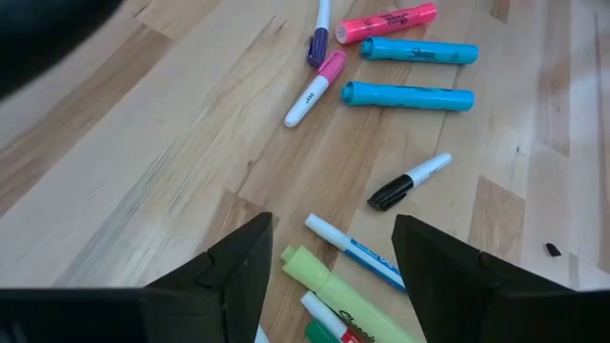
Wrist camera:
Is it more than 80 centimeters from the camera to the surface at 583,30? no
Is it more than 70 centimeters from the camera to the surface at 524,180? no
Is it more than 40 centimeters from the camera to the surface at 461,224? no
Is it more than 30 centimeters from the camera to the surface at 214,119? no
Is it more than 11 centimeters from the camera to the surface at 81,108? yes
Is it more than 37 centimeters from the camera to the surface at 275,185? no
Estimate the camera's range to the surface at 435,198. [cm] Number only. 23.7
